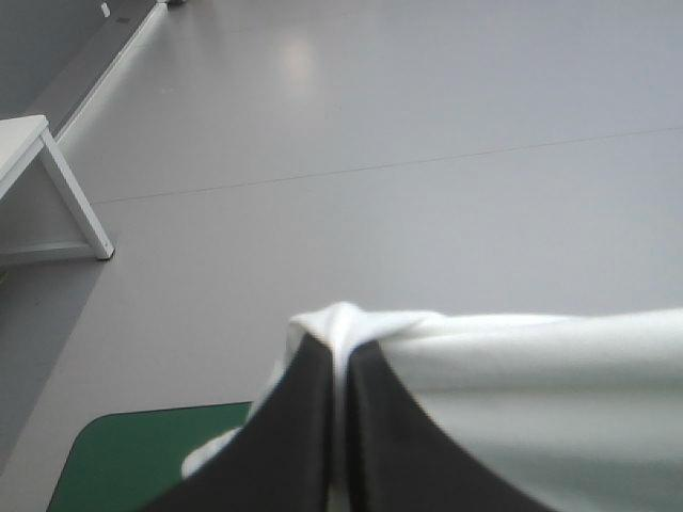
Q: Now find how far the surface at (170, 442) is from the surface at (353, 390).
A: The direct distance between the surface at (353, 390) and the surface at (170, 442) works out to 0.543 m.
Q: From this vantage point, how far off is the surface at (274, 490)?
A: By my estimate, the surface at (274, 490) is 0.062 m from the camera.
Q: Is the surface at (170, 442) farther from the camera than the surface at (299, 369), or is it the other way around?
A: In this photo, of the surface at (170, 442) and the surface at (299, 369), the more distant one is the surface at (170, 442).
Q: distance from camera to the surface at (242, 484)?
A: The camera depth at the surface at (242, 484) is 0.063 m.
Q: How far is the surface at (353, 390) from where the picture was taken?
A: The camera's distance to the surface at (353, 390) comes out to 0.091 m.
